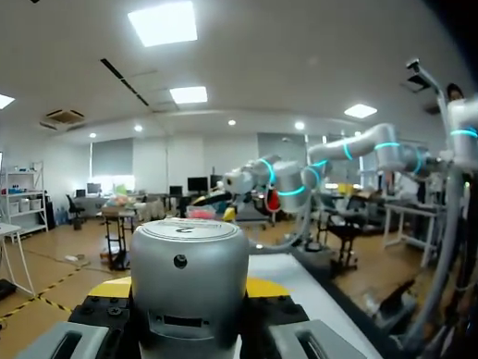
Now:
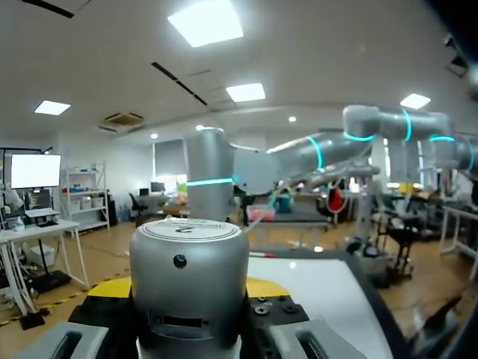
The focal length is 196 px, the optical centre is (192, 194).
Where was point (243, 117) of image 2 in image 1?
[183, 119]
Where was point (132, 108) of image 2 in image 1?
[74, 106]
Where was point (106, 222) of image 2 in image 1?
[45, 225]
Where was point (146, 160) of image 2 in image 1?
[83, 160]
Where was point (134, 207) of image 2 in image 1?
[71, 209]
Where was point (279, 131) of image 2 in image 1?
[217, 134]
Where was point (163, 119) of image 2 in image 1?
[102, 118]
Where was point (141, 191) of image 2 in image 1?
[78, 192]
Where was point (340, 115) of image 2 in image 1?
[281, 120]
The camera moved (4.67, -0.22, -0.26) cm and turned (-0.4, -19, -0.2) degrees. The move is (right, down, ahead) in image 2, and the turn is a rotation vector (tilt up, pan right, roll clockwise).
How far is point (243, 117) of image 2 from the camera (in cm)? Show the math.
Match in image 1: (183, 119)
Lens distortion: too large to triangulate
Estimated depth ≈ 410.1 cm
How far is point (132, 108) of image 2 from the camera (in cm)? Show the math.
Match in image 1: (74, 106)
Lens distortion: too large to triangulate
Estimated depth ≈ 349.8 cm
